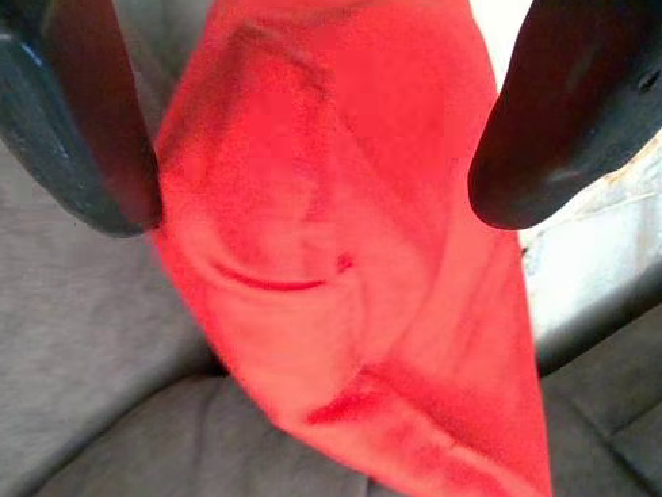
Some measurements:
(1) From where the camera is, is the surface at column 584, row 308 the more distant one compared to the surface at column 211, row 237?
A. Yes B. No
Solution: A
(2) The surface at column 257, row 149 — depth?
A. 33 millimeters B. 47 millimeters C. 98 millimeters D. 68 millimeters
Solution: C
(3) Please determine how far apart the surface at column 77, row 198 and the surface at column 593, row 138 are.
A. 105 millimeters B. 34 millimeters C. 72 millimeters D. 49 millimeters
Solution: C
